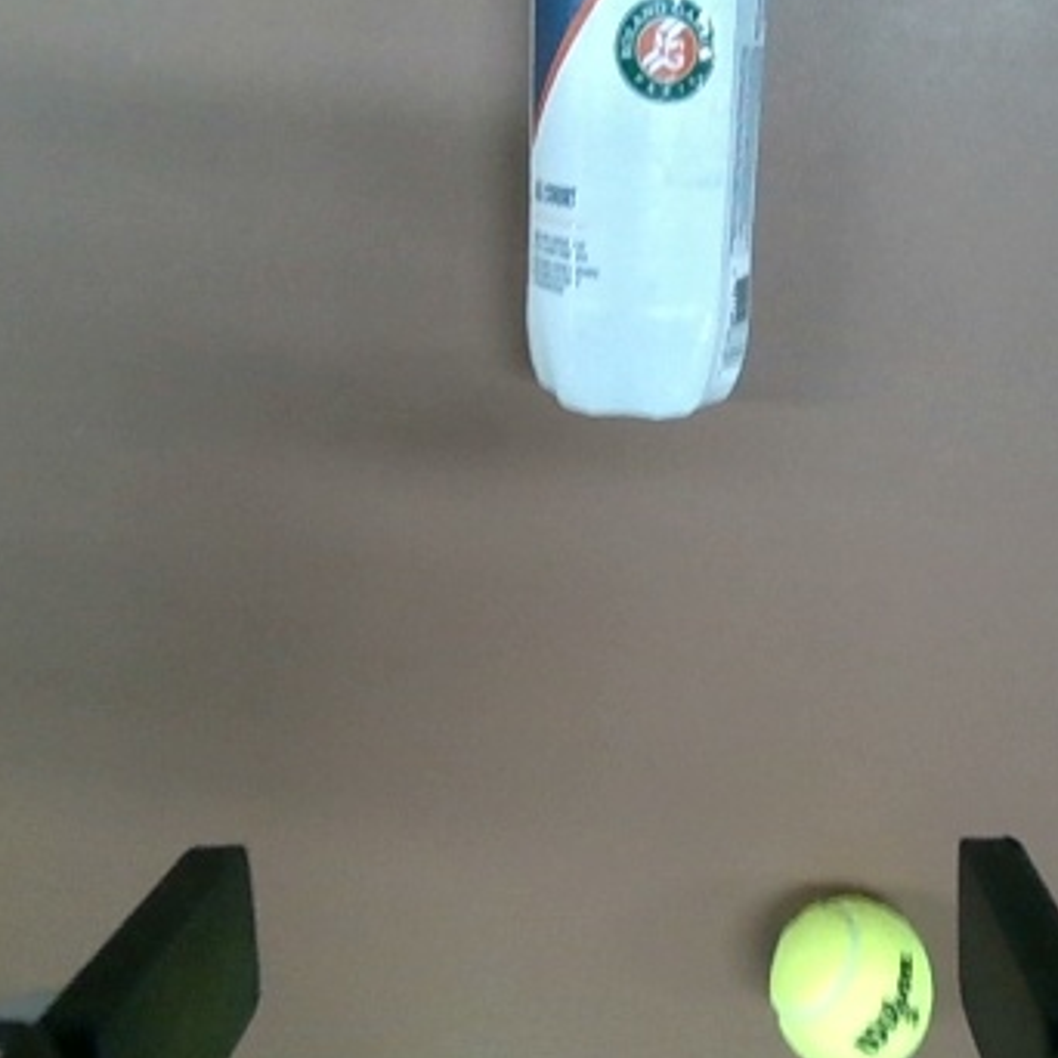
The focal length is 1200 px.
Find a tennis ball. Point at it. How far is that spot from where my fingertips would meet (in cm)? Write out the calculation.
Where the fingertips would meet: at (608, 861), depth ≈ 16.4 cm
Tennis ball: at (849, 969), depth ≈ 47.9 cm
Forward = object depth - fingertip depth = 47.9 - 16.4 = 31.5 cm
Right of the fingertips ≈ 7.6 cm
Down from the fingertips ≈ 15.9 cm
Distance = √(forward² + right² + down²) = √(31.5² + 7.6² + 15.9²) = 36.1 cm
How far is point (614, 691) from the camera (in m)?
0.50
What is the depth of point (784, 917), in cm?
53.0
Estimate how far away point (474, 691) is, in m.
0.50
